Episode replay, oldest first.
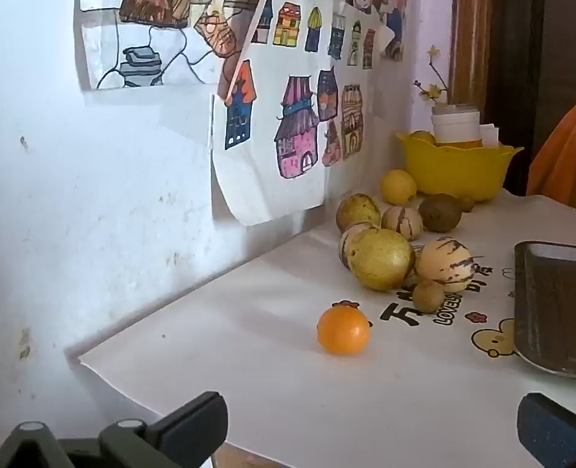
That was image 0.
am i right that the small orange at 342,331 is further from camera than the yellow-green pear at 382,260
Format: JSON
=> {"answer": false}
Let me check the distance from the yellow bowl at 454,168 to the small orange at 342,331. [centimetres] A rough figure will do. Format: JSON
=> {"answer_cm": 47}
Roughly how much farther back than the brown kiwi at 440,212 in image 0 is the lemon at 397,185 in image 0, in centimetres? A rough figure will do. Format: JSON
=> {"answer_cm": 13}
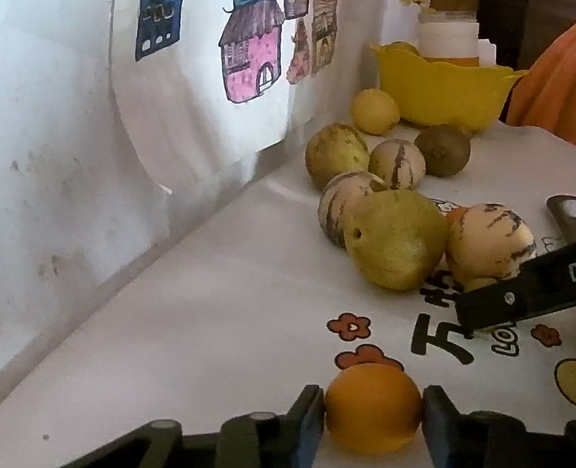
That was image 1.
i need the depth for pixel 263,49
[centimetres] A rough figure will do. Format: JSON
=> {"answer_cm": 32}
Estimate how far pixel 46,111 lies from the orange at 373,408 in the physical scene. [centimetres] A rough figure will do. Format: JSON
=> {"answer_cm": 17}
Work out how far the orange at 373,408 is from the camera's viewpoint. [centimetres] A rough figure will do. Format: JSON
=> {"answer_cm": 13}
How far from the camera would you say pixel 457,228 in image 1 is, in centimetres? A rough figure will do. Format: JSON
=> {"answer_cm": 24}
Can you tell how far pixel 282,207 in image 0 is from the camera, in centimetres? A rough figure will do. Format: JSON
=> {"answer_cm": 46}
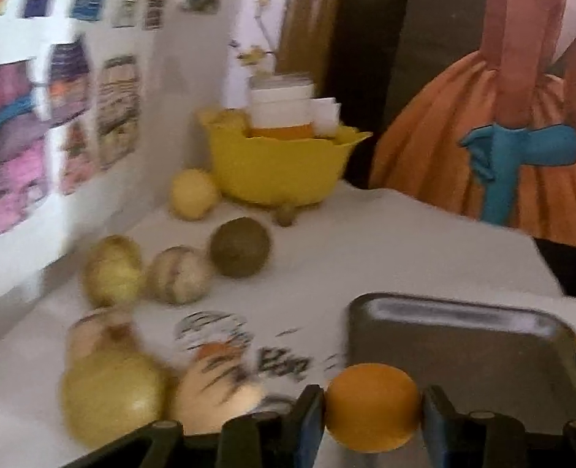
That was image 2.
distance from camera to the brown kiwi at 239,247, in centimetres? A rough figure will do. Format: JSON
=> {"answer_cm": 39}
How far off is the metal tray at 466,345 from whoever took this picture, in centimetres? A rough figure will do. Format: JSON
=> {"answer_cm": 34}
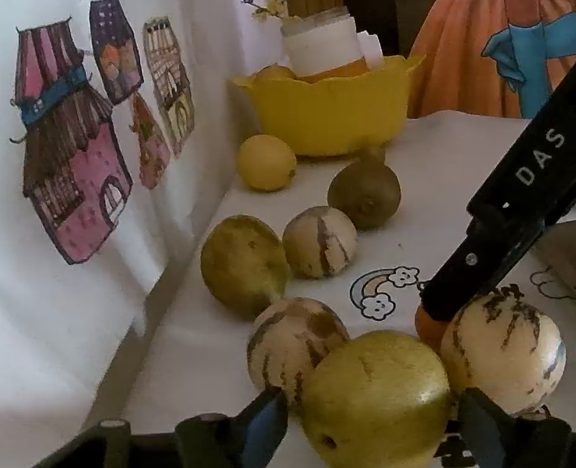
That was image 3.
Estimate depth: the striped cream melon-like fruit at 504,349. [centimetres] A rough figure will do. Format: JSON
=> {"answer_cm": 15}
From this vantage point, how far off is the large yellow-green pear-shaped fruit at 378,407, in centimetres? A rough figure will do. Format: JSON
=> {"answer_cm": 13}
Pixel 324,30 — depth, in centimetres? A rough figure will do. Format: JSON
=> {"answer_cm": 44}
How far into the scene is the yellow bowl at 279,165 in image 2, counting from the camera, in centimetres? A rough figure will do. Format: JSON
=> {"answer_cm": 51}
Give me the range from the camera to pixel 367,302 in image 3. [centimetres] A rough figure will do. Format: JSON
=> {"answer_cm": 26}
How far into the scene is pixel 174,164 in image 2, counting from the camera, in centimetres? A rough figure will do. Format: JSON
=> {"answer_cm": 54}
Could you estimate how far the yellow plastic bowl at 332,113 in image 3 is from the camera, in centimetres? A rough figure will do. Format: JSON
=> {"answer_cm": 45}
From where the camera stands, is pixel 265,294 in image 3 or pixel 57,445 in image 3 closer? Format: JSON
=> {"answer": "pixel 57,445 in image 3"}
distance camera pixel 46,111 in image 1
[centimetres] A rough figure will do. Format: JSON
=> {"answer_cm": 17}
